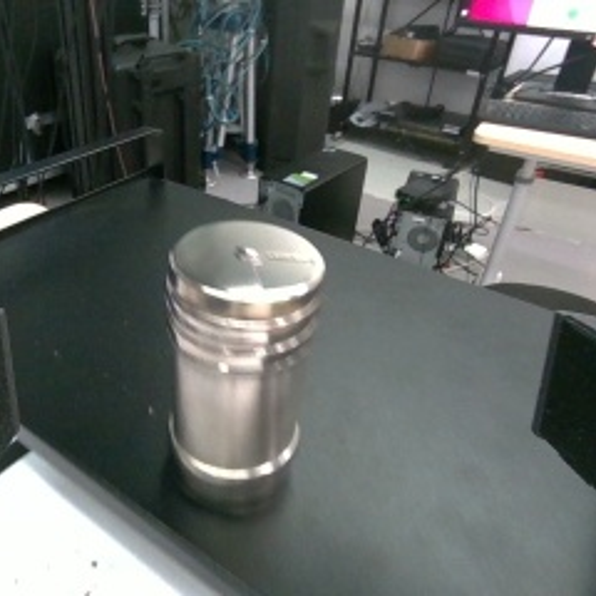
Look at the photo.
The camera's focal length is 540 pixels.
Please work out how wide the metal cylinder seen at [247, 361] is.
About 1.3 inches.
What length does the metal cylinder seen at [247, 361] have?
About 3.5 inches.
